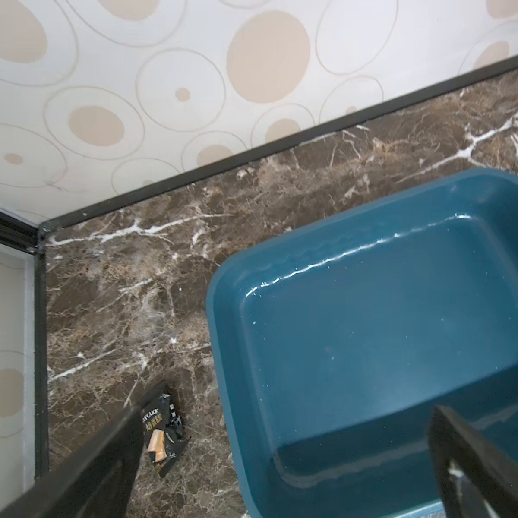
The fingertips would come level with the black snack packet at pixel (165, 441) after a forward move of 13.1 centimeters.
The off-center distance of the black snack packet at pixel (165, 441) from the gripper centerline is 13.0 centimeters to the left.
